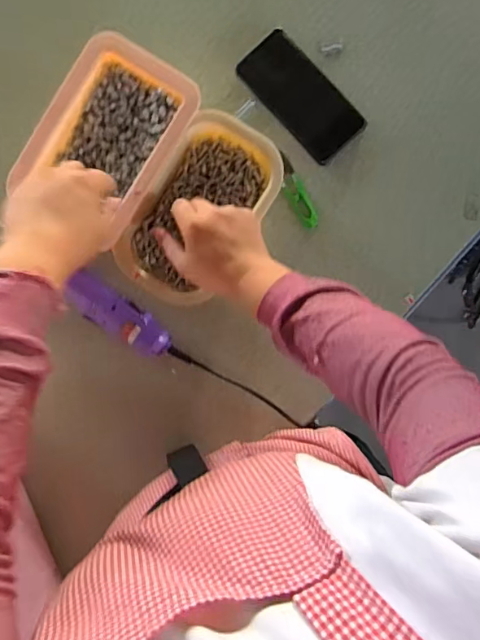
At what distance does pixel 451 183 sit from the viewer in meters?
0.63

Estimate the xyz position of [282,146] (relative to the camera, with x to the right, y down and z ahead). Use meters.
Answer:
(0.053, -0.215, 0.628)

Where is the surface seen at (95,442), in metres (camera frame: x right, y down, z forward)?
(-0.187, 0.159, 0.654)

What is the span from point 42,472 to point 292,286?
412 mm

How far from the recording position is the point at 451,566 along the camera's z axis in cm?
22.2

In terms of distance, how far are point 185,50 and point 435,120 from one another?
33.8 cm

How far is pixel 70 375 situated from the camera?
0.65 m

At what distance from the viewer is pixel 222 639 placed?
0.820 ft

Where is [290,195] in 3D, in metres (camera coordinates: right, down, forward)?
(0.062, -0.155, 0.629)

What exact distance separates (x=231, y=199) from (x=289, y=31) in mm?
241

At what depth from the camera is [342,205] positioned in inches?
24.91

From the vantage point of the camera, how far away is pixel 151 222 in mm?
586

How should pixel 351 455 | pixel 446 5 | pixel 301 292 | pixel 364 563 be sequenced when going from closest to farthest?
pixel 364 563 < pixel 301 292 < pixel 351 455 < pixel 446 5

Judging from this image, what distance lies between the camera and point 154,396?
25.64 inches

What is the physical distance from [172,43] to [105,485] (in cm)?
59.3

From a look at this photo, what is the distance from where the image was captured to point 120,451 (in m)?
0.65

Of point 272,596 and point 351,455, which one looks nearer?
point 272,596

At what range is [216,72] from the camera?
640 mm

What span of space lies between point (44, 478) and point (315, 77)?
0.60m

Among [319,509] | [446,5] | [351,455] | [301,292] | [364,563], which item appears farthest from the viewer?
[446,5]

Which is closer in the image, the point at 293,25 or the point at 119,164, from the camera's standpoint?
the point at 119,164

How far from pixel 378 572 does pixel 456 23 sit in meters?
0.65

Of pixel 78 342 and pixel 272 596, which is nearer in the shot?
pixel 272 596
